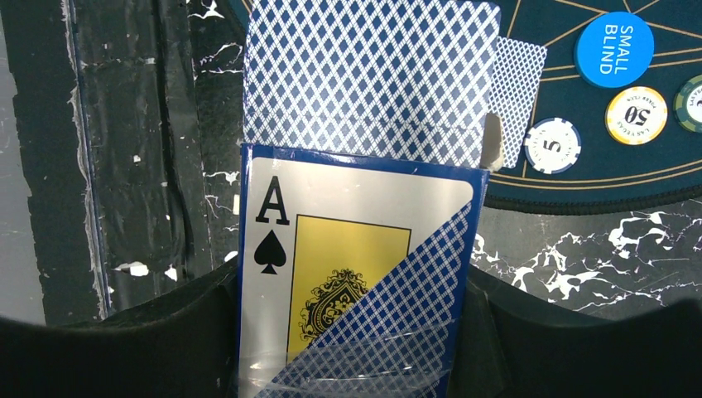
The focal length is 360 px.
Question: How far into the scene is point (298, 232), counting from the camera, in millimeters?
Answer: I'd estimate 96 mm.

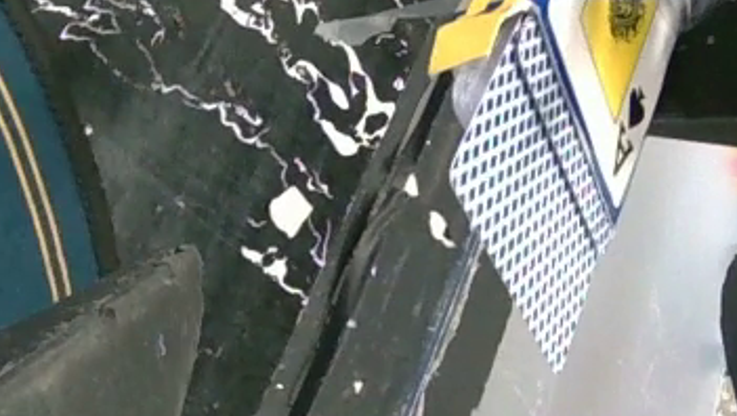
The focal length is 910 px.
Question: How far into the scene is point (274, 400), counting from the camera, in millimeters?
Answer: I'd estimate 380 mm.

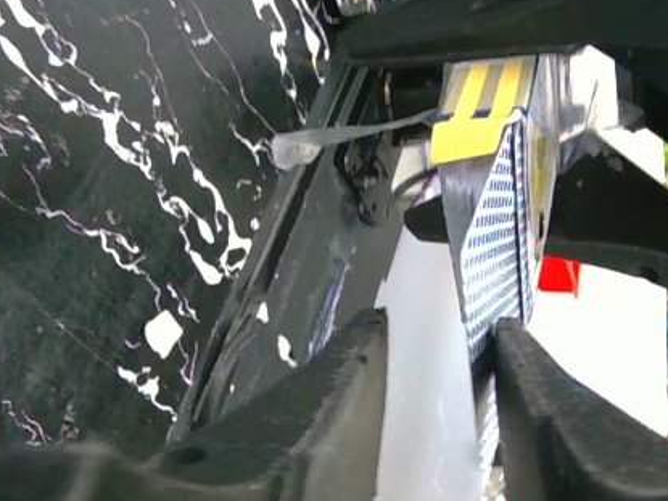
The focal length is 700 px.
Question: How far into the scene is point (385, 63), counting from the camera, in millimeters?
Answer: I'd estimate 186 mm.

